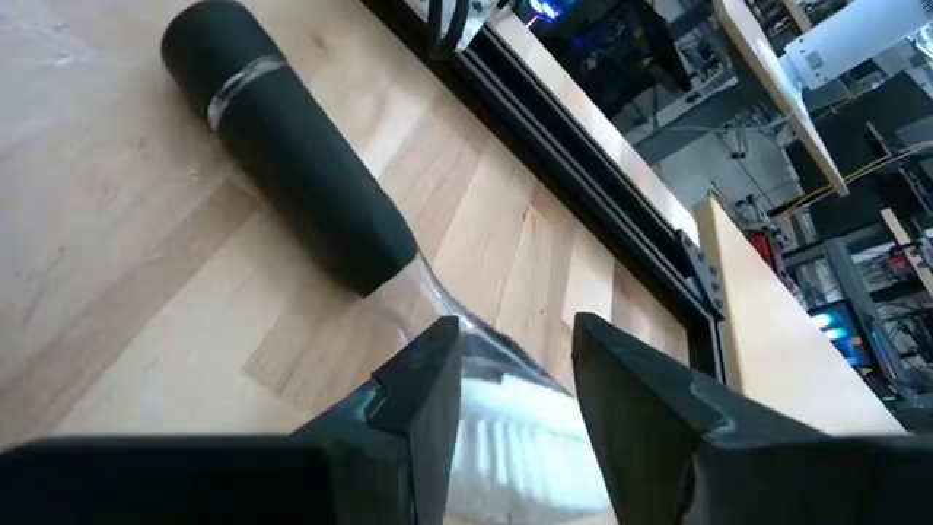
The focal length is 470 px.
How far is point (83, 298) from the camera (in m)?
0.128
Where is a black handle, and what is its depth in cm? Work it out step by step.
Location: (292, 174)
Edges: (248, 174), (326, 115)
Size in pixels = √((326 - 248)² + (174 - 115)²) = 98 px
Real size ≈ 3.5 cm
Distance = focal length · real size / size in pixels = 470 · 3.5 / 98 = 16.8 cm
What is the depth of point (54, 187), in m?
0.135
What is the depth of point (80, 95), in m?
0.150
